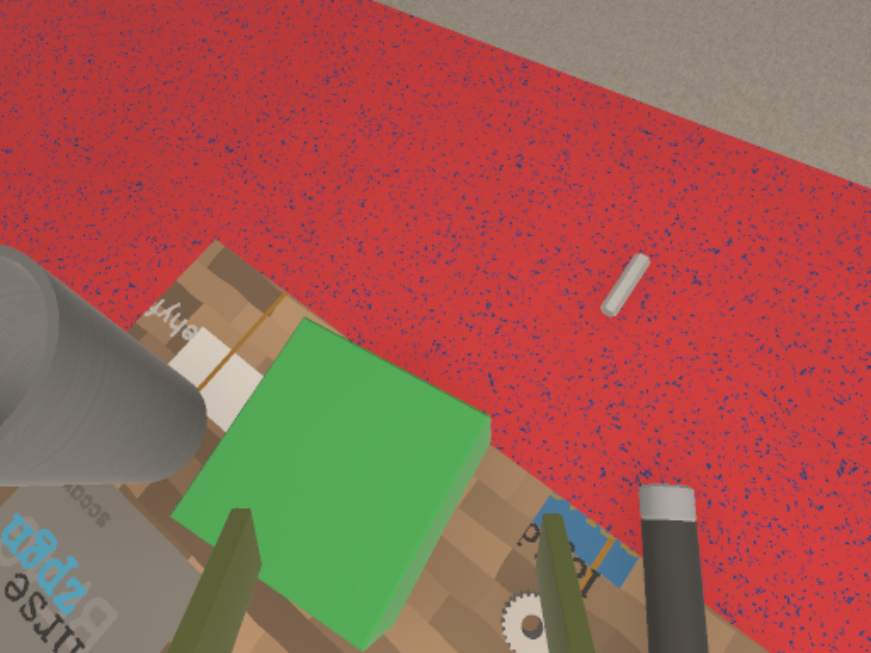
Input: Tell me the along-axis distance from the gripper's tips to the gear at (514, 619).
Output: That'd be 20 millimetres.
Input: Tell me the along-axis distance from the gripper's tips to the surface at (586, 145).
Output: That'd be 179 millimetres.
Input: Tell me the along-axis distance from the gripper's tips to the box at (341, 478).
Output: That'd be 32 millimetres.
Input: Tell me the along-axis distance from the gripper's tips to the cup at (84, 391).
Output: That'd be 29 millimetres.
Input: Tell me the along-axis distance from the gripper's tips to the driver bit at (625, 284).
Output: That'd be 118 millimetres.
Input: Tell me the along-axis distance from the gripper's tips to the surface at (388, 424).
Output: That'd be 43 millimetres.
